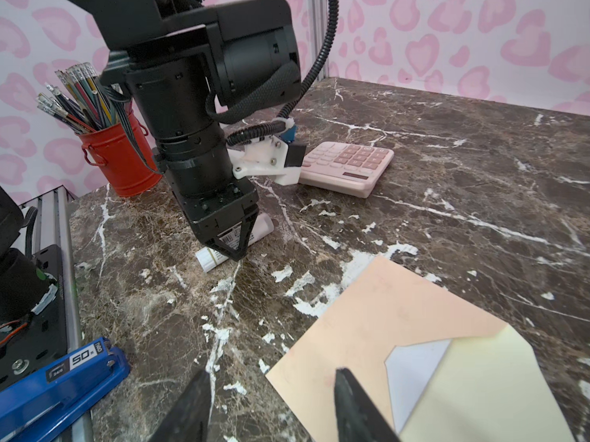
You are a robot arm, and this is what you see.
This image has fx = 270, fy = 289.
1. Is it wrong to say that the letter sits right of the blue stapler from the camera's point of view?
(a) no
(b) yes
a
2. Which sideways nudge to the letter is the risky one with the blue stapler nearby, left or right from the camera's view?
(a) left
(b) right
a
